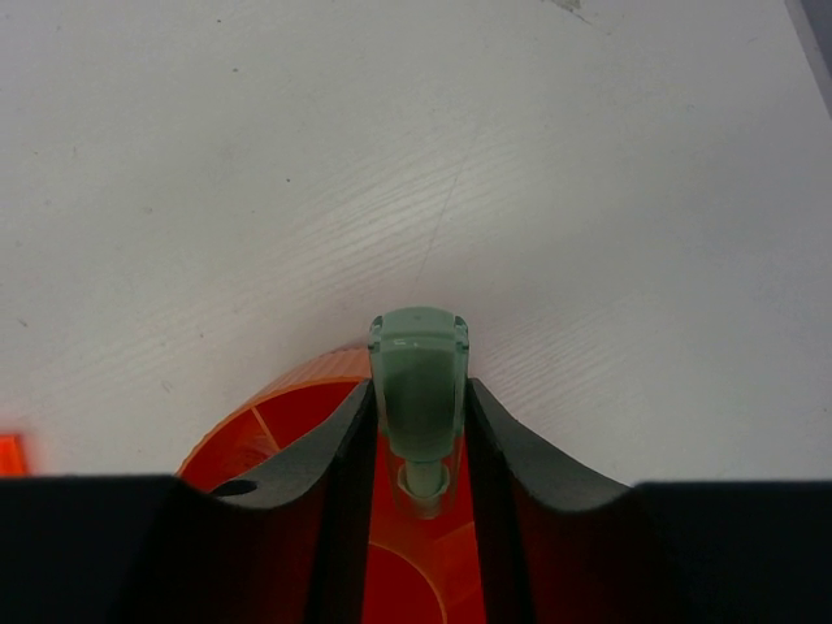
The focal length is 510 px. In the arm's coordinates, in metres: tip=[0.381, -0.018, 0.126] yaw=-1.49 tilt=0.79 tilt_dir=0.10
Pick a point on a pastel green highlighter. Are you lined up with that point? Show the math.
Pastel green highlighter: pixel (417, 343)
Spot straight below the gripper: (421, 381)
Error right in the picture ≈ -0.001 m
Error up in the picture ≈ 0.014 m
Picture right, in the arm's axes = (cos(yaw), sin(yaw)) = (cos(-1.49), sin(-1.49)) = (0.081, -0.997)
Picture up, in the arm's axes = (-sin(yaw), cos(yaw)) = (0.997, 0.081)
Move = error right × picture right + error up × picture up = -0.001 × (0.081, -0.997) + 0.014 × (0.997, 0.081) = (0.014, 0.002) m
Target = tip + move = (0.381, -0.018) + (0.014, 0.002) = (0.395, -0.016) m
Distance to move = √(0.014² + 0.002²) = 0.014 m
Lined up (within 0.02 m)? 0.014 < 0.02, so yes
